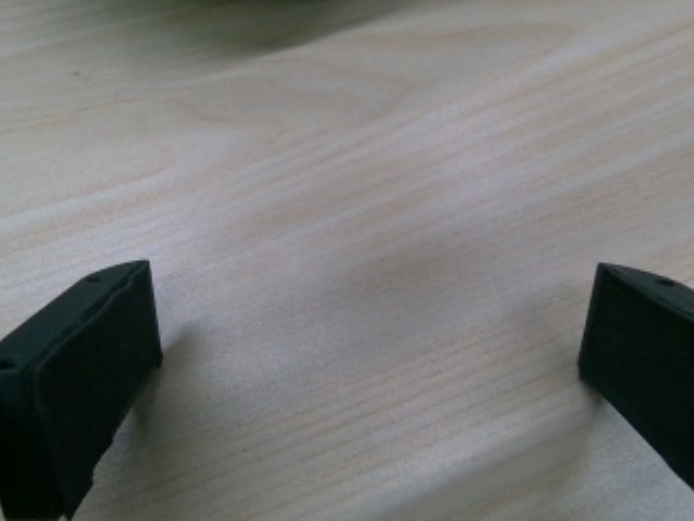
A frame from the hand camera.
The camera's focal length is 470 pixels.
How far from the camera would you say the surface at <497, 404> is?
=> about 9.8cm
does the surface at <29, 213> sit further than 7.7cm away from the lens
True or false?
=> true
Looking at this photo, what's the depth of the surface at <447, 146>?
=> about 12.8cm
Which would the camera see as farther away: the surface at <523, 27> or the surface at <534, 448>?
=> the surface at <523, 27>
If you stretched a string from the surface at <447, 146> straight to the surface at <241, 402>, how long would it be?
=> about 8.3cm
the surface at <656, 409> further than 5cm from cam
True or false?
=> true
